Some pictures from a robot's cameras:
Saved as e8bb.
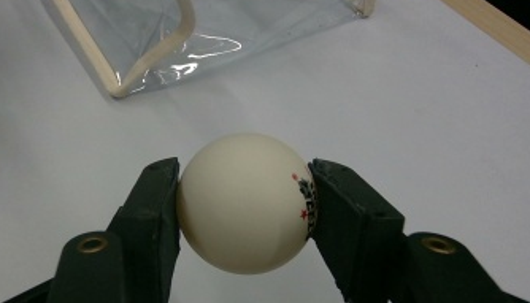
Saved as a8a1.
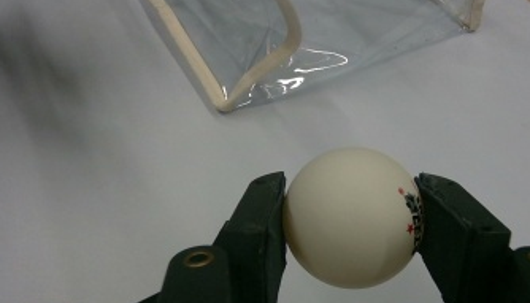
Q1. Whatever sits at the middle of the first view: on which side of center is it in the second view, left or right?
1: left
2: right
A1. 2

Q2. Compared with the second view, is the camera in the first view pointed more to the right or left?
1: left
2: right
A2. 2

